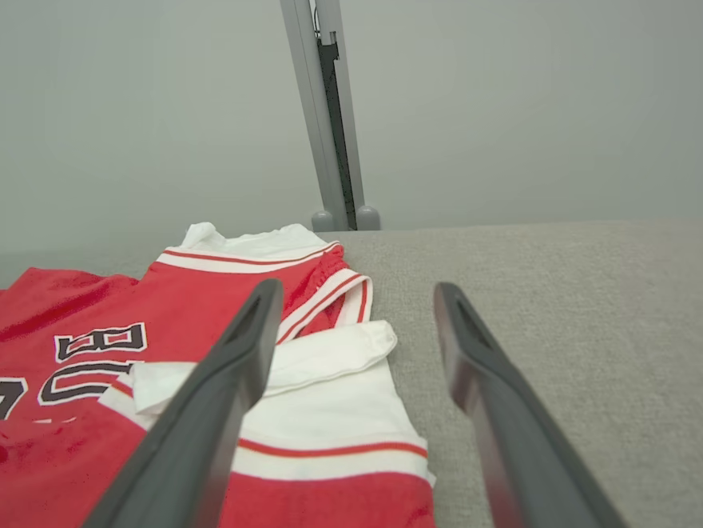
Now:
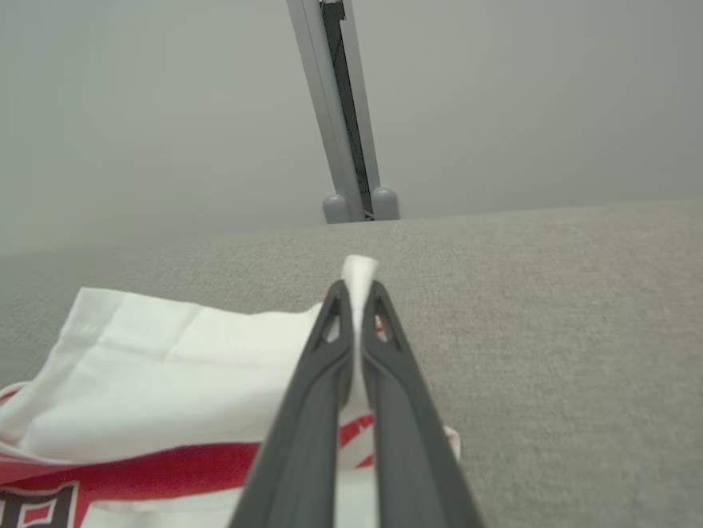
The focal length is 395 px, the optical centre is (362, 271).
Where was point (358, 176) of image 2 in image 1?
[345, 197]
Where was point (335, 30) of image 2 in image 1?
[329, 67]
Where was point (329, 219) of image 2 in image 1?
[316, 229]
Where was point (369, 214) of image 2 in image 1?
[353, 228]
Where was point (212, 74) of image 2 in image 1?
[218, 100]
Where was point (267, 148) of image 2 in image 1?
[263, 167]
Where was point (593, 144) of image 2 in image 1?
[551, 175]
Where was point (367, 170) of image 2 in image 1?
[353, 191]
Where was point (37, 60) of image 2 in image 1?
[56, 77]
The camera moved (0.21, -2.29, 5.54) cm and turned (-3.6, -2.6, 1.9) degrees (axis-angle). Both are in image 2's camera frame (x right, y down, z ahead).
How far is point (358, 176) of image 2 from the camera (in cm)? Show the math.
In image 1: (345, 197)
Lens distortion: small
Corrected for the turn = (345, 197) rotated by (3.6, 2.6, -1.9) degrees = (360, 171)
Disparity in y = 171 - 176 = -5 px, too small to triangulate
Estimated depth: about 60.5 cm
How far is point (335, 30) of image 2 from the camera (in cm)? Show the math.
In image 1: (329, 67)
Lens distortion: small
Corrected for the turn = (329, 67) rotated by (3.6, 2.6, -1.9) degrees = (339, 36)
Disparity in y = 36 - 30 = 6 px, too small to triangulate
Estimated depth: about 47.0 cm
